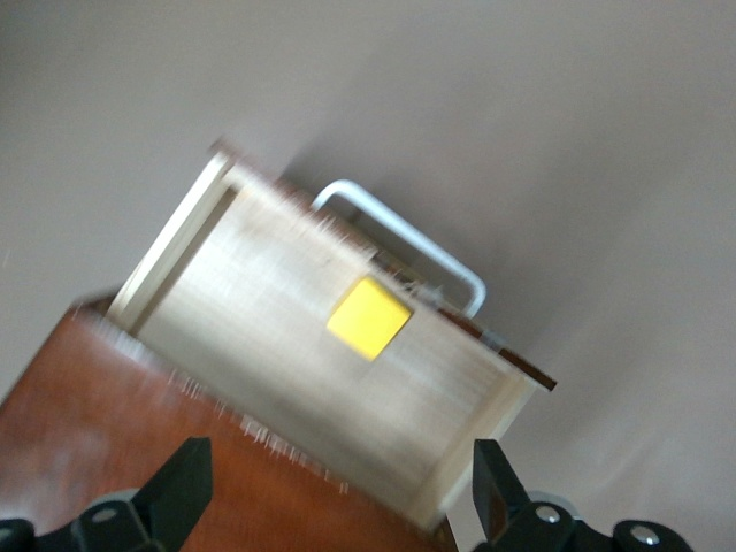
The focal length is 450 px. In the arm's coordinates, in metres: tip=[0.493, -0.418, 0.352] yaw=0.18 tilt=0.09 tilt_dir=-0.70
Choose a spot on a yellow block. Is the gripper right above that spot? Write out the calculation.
Yellow block: pixel (369, 315)
Going straight down, the gripper lands at: (345, 314)
Error right in the picture ≈ 0.020 m
Error up in the picture ≈ -0.001 m
Picture right, in the arm's axes = (cos(yaw), sin(yaw)) = (cos(0.18), sin(0.18)) = (0.984, 0.179)
Picture up, in the arm's axes = (-sin(yaw), cos(yaw)) = (-0.179, 0.984)
Move = error right × picture right + error up × picture up = 0.020 × (0.984, 0.179) + (-0.001) × (-0.179, 0.984) = (0.020, 0.003) m
New position = tip + move = (0.493, -0.418) + (0.020, 0.003) = (0.513, -0.415) m
Distance to move = √(0.020² + 0.003²) = 0.02022 m
Lined up (within 0.02 m)? 0.02022 ≥ 0.02, so no
